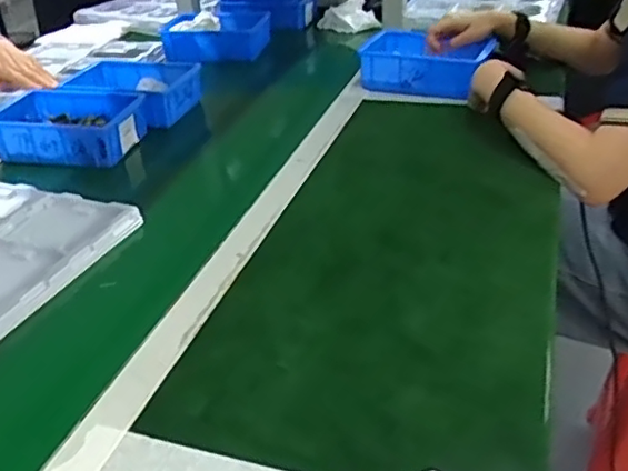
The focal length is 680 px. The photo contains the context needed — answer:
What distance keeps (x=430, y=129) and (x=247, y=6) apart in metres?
0.641

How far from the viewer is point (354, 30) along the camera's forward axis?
142.5cm

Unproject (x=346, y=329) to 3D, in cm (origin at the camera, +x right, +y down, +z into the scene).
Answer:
(2.9, 8.4, 61.1)

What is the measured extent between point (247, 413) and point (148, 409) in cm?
8.0

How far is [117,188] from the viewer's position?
0.971 m

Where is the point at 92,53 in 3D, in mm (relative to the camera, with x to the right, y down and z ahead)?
(-448, -368, 1350)

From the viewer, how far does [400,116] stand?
102.1cm

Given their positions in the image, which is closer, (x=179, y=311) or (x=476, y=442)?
(x=476, y=442)

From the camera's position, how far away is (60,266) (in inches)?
27.10

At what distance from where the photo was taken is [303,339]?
0.594m

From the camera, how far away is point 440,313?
0.612 m

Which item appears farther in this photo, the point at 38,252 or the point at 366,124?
the point at 366,124

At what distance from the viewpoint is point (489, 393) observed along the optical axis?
509 mm

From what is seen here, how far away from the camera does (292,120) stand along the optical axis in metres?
1.644

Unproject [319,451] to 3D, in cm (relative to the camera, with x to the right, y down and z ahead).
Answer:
(0.4, 15.8, 49.6)

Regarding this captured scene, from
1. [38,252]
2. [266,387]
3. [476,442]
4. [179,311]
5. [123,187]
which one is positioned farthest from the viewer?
[123,187]

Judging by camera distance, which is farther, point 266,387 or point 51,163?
point 51,163

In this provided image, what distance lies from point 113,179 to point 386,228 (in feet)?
1.395

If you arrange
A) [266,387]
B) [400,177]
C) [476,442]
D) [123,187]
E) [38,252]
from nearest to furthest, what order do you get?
[476,442] < [266,387] < [38,252] < [400,177] < [123,187]

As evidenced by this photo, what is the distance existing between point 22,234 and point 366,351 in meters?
0.425

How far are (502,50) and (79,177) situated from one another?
69.3 centimetres

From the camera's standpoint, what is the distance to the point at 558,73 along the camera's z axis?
3.680 ft

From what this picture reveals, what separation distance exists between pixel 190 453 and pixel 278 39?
1.109 m
